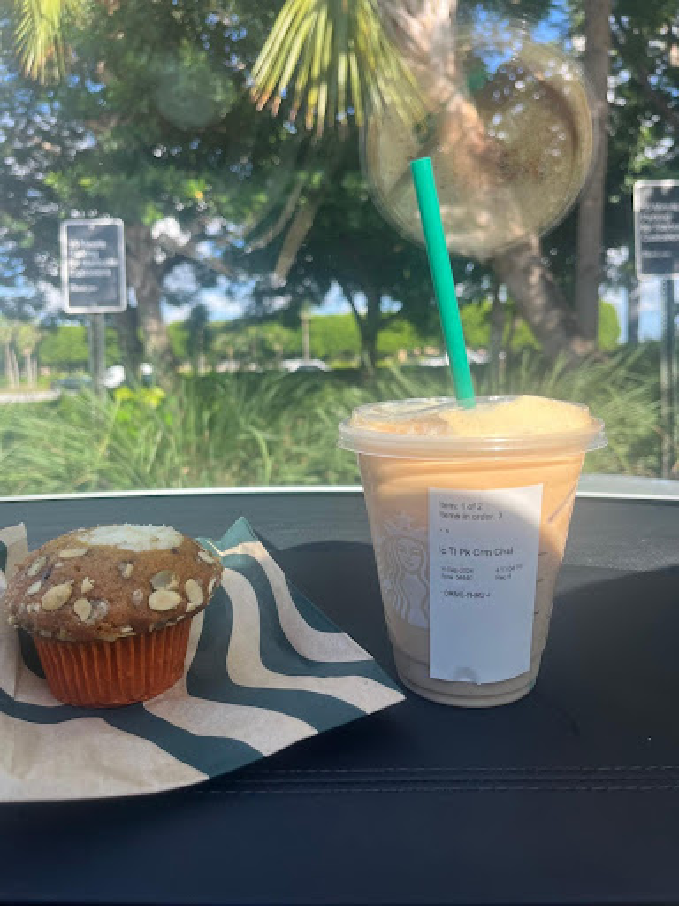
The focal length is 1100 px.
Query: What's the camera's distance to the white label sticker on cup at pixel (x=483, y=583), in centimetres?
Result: 42.1 centimetres
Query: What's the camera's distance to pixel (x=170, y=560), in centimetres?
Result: 44.8 centimetres
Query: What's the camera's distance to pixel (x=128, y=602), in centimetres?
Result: 43.2 centimetres
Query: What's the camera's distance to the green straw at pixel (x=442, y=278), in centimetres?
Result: 44.6 centimetres
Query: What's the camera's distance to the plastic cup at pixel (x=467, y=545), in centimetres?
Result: 41.7 centimetres
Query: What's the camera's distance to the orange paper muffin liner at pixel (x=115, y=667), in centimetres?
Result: 41.4 centimetres
